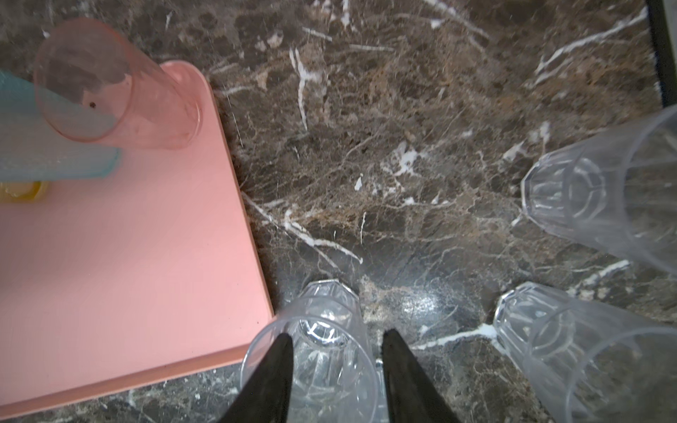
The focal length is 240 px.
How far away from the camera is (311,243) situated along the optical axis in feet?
0.740

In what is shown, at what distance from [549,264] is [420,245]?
0.362 feet

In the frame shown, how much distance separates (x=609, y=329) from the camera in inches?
5.06

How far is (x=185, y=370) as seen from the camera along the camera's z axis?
23.2cm

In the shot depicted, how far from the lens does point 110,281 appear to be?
24.5 centimetres

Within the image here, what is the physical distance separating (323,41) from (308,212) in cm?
14.7

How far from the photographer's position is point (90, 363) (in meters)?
0.252

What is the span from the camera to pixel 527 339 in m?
0.167

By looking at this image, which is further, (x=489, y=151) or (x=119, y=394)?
(x=119, y=394)

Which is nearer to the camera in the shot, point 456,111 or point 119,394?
point 456,111

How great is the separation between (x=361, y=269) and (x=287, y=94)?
16.8 cm

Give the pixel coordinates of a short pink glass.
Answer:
(121, 87)

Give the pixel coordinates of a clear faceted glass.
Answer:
[322,351]

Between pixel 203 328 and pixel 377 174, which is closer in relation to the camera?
pixel 377 174

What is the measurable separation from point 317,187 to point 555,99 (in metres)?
0.214

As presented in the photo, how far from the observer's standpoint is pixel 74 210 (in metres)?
0.245

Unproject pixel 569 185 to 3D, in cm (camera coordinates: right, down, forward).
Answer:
(15.5, -1.5, 15.9)

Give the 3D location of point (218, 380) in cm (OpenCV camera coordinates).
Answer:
(-12.3, 16.3, 24.2)

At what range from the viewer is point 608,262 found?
0.201 m
